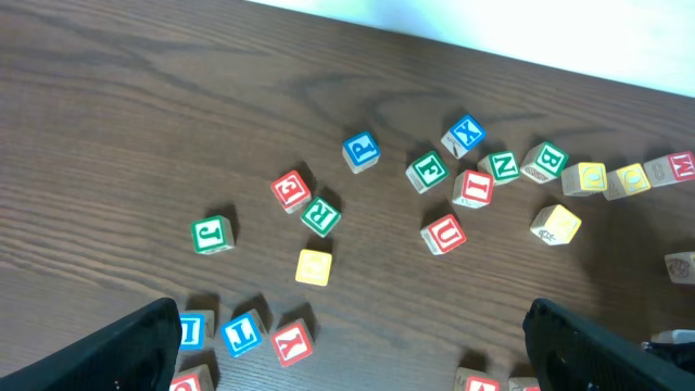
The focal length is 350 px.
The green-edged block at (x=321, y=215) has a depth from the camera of 34 centimetres.
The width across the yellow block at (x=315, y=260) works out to 3 centimetres.
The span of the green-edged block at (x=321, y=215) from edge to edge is 3 centimetres.
